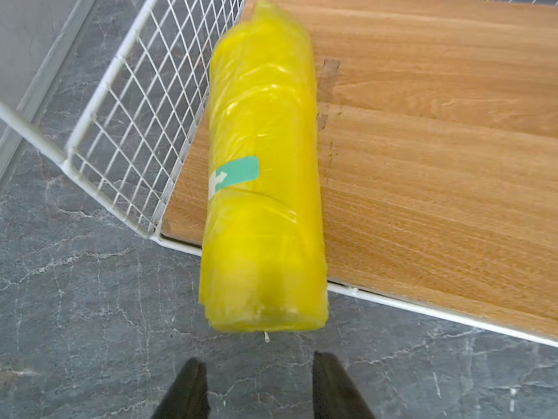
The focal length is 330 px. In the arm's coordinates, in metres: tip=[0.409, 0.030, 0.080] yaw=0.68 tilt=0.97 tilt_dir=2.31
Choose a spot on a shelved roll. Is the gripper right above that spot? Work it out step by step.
Shelved roll: at (263, 157)
Where the gripper would land: (272, 378)
Error right in the picture: about 0.003 m
Error up in the picture: about 0.069 m
Picture right, in the arm's axes = (cos(yaw), sin(yaw)) = (cos(0.68), sin(0.68)) = (0.778, 0.629)
Picture up, in the arm's axes = (-sin(yaw), cos(yaw)) = (-0.629, 0.778)
Move = error right * picture right + error up * picture up = 0.003 * (0.778, 0.629) + 0.069 * (-0.629, 0.778) = (-0.041, 0.056) m
Goal = tip + move = (0.409, 0.030) + (-0.041, 0.056) = (0.368, 0.086) m
Distance to move = sqrt((-0.041)^2 + 0.056^2) = 0.069 m
Lined up (within 0.02 m)? 0.069 >= 0.02, so no
